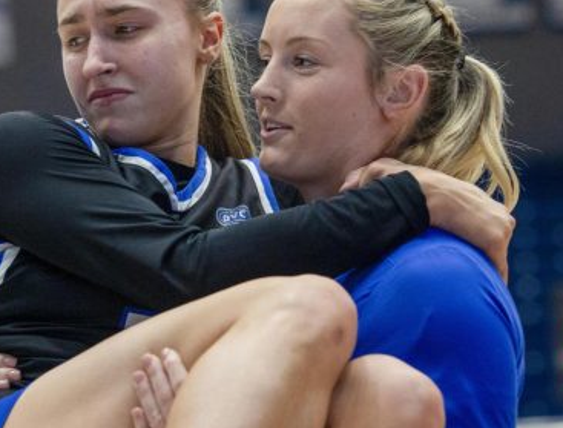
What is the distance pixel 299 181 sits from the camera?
2.98 meters

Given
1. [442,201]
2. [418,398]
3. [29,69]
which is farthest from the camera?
[29,69]

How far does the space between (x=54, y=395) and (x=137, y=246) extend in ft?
1.04

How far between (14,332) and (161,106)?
554 mm

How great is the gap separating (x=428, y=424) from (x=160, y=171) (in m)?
0.92

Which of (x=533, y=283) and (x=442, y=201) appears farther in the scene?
(x=533, y=283)

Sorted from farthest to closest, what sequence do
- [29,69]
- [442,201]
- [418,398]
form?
[29,69] → [442,201] → [418,398]

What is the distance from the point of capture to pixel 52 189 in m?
2.80

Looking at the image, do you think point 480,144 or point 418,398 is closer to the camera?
point 418,398

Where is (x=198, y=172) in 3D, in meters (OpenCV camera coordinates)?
(-0.15, -0.08, 3.14)

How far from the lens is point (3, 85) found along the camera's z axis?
39.0ft

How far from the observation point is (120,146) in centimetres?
312

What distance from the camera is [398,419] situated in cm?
228

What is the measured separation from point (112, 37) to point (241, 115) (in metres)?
0.51

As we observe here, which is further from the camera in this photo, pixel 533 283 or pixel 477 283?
pixel 533 283

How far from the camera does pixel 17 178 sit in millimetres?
2831

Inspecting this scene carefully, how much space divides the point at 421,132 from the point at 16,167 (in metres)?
0.73

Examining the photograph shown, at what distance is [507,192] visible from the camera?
3.05 meters

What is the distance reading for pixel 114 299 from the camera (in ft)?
9.23

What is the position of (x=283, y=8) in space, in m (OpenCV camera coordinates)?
(0.00, -0.36, 2.94)

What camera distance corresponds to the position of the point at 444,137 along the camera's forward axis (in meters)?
3.00

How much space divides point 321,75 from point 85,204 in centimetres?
47

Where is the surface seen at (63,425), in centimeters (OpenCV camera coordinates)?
(-32, 31, 247)
